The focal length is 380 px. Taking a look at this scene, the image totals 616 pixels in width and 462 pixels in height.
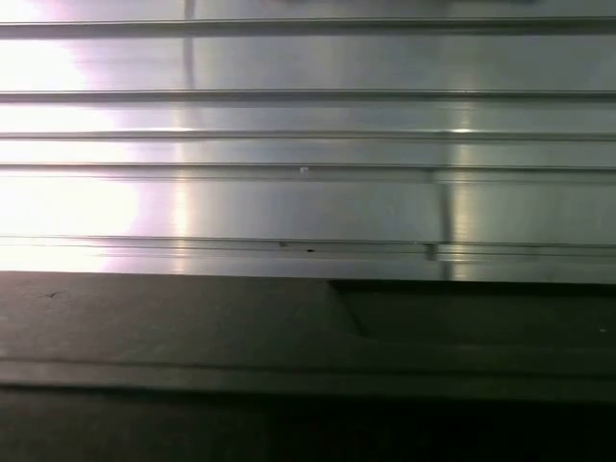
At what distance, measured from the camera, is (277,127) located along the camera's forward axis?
20.7 centimetres

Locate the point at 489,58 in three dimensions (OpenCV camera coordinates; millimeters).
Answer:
(96, -94, 201)

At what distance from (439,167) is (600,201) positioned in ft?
0.31

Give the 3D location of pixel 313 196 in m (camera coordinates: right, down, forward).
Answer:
(0.003, -0.022, 0.224)

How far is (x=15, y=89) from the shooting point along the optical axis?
209 mm

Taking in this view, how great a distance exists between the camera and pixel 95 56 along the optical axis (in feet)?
0.68

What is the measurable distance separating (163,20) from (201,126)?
0.06 m

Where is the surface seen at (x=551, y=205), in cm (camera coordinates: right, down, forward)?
(14.0, -1.7, 21.8)

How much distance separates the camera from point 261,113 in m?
0.21

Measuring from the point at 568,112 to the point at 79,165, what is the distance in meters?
0.27

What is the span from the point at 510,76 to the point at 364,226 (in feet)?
0.36

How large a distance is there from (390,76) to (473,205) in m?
0.09

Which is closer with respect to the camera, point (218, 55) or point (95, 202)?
point (218, 55)

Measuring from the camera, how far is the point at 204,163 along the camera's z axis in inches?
8.45

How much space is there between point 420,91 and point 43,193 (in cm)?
22.5

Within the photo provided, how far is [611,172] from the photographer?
8.39 inches

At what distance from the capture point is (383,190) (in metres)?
0.22

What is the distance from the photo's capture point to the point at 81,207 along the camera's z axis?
229 mm

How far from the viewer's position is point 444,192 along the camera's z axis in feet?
0.73

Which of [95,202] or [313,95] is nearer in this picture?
[313,95]
